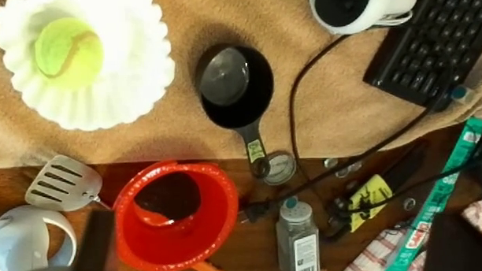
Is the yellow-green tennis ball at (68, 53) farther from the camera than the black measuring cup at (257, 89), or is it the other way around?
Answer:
Farther: the black measuring cup
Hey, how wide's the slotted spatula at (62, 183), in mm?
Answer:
That'd be about 78 millimetres.
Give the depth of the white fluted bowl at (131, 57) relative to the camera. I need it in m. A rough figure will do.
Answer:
Estimated at 0.57 metres.
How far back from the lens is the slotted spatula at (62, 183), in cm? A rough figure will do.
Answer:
Close to 60 centimetres.
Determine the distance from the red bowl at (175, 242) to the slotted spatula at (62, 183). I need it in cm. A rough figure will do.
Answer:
Estimated: 16 centimetres.
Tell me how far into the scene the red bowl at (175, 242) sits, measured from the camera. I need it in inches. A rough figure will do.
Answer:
That's 27 inches.
